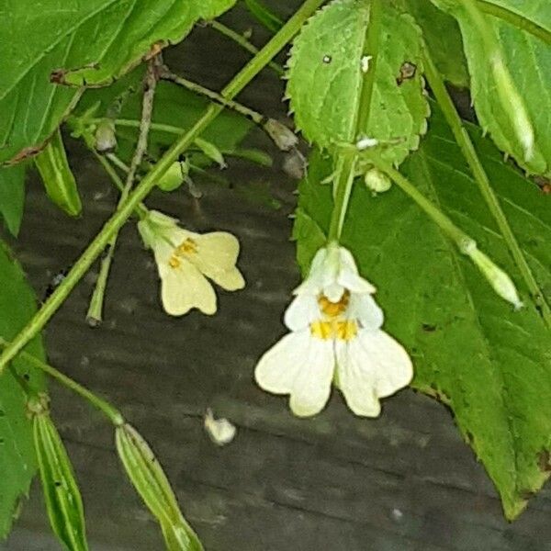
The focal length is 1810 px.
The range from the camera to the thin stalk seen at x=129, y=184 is 15.9 cm.
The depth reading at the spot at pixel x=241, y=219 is 21.5 cm.
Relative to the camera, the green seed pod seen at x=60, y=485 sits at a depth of 15.7 cm.
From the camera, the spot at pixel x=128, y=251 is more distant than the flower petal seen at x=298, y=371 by 7.3 cm.
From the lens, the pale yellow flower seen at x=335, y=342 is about 14.5 cm away.
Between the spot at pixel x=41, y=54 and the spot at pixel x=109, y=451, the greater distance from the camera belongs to the spot at pixel x=109, y=451.
